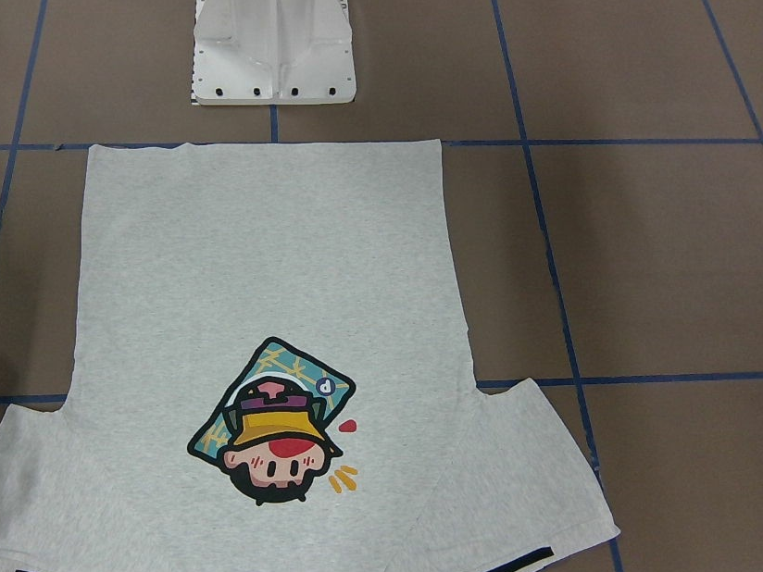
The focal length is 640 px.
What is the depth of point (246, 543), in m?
0.75
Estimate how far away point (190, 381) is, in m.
0.82
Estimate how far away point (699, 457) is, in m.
0.82
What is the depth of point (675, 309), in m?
0.92
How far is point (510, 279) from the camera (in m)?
0.92
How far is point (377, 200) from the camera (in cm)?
96.2
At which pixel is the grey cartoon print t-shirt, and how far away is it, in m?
(273, 416), 0.816 m
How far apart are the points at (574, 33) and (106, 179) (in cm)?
83.8
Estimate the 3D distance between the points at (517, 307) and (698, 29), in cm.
68.8
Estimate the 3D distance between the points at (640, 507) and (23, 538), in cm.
74.3
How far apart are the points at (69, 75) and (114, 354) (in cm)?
50.2
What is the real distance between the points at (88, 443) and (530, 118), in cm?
83.6
